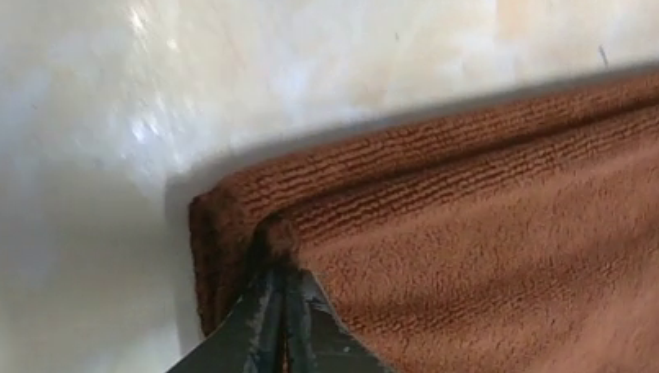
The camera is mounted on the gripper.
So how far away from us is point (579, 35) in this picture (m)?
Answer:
0.198
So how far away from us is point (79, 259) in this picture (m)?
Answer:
0.130
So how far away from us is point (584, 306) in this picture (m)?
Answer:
0.226
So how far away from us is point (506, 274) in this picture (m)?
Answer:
0.198
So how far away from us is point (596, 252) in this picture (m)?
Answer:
0.222
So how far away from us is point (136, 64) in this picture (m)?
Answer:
0.126
